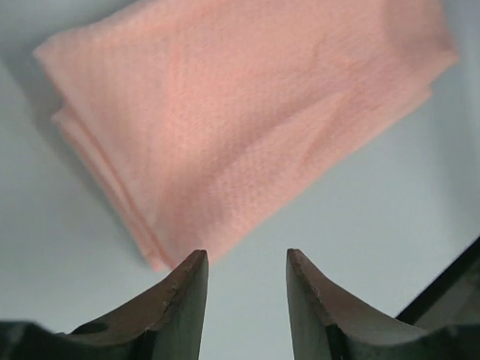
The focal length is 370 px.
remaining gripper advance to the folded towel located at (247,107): 104 millimetres
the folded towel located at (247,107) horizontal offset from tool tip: right: 4 millimetres
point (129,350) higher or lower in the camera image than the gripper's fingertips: lower
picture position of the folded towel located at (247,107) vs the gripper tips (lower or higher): higher
